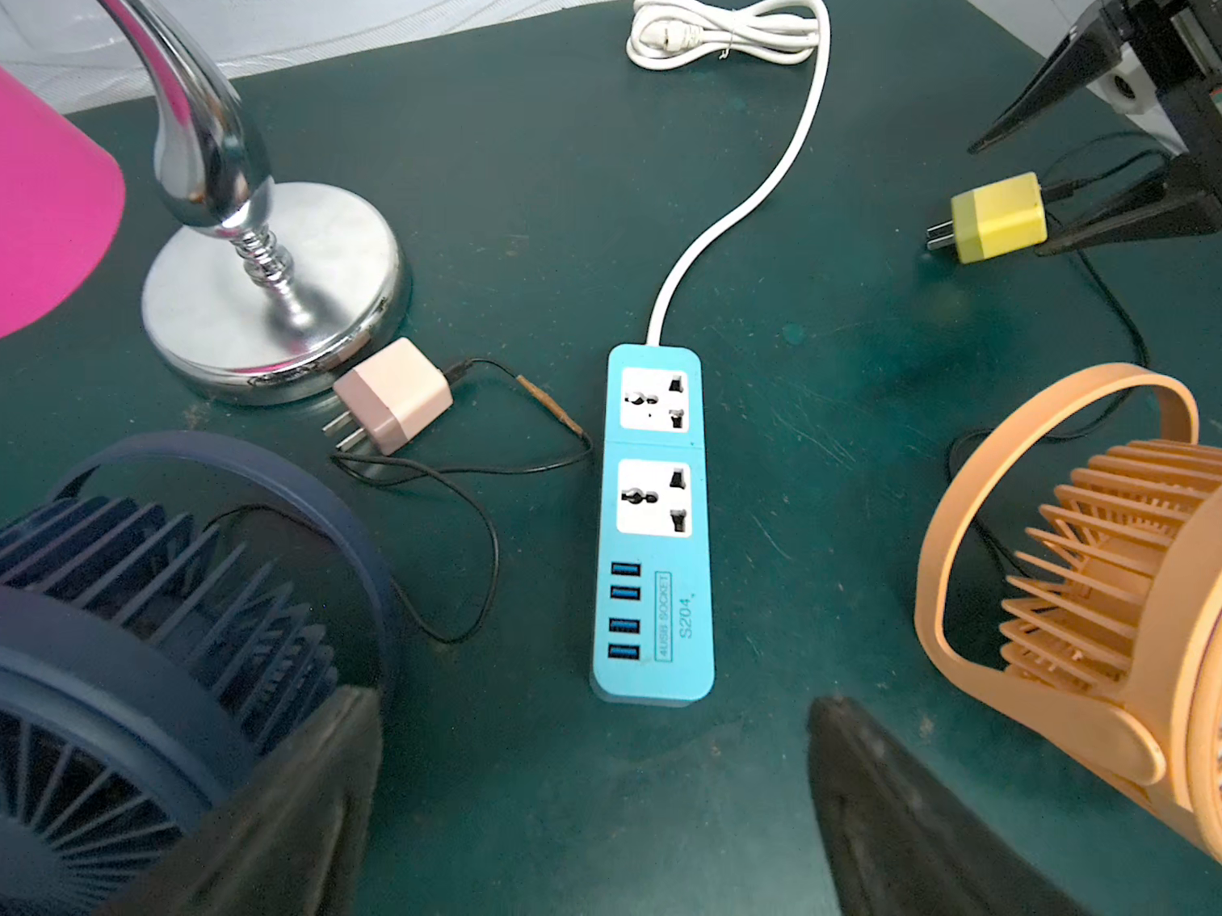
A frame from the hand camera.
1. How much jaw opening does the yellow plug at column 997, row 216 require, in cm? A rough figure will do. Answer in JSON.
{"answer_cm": 4}
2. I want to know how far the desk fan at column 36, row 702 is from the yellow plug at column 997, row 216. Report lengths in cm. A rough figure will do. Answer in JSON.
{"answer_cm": 44}
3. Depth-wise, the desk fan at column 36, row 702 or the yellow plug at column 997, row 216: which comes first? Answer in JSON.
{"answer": "desk fan"}
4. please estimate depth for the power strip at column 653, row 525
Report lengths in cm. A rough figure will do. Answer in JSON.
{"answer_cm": 24}
